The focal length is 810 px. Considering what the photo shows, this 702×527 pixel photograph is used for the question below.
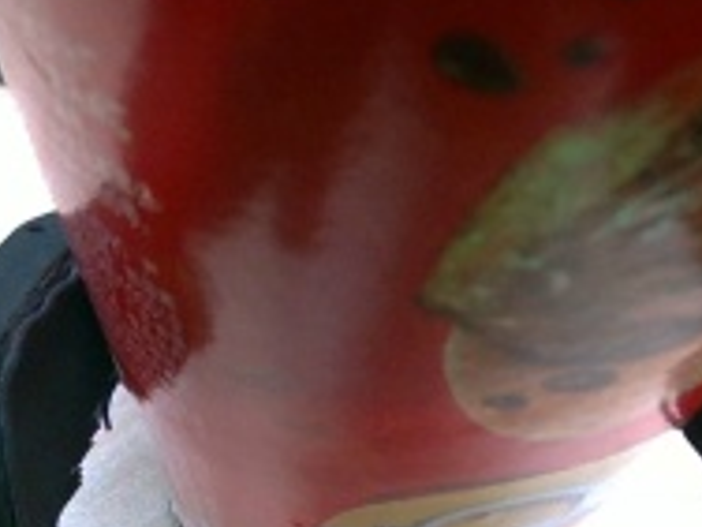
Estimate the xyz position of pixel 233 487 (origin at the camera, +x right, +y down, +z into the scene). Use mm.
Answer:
(-11, 21, 77)

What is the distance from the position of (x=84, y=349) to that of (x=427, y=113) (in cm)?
6.1

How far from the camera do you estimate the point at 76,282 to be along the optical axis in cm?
8.4

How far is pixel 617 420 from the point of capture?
0.066 meters

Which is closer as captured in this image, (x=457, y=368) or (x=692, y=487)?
(x=457, y=368)

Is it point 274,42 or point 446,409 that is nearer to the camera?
point 274,42

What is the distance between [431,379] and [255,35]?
0.091 ft

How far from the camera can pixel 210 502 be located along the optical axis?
8.5 centimetres

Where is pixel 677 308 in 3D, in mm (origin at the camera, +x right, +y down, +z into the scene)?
(21, 3, 53)

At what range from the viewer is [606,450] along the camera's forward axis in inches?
2.83

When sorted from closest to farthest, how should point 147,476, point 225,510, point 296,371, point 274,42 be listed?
point 274,42, point 296,371, point 225,510, point 147,476

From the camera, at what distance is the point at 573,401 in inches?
2.35

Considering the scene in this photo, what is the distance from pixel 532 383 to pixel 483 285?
0.041 feet

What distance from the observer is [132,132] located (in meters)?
0.044

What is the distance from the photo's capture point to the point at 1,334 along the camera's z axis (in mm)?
73

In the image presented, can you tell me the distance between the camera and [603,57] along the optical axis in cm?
3.5

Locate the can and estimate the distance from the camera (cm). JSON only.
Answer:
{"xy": [427, 143], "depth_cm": 3.9}

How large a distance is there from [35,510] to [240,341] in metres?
0.035
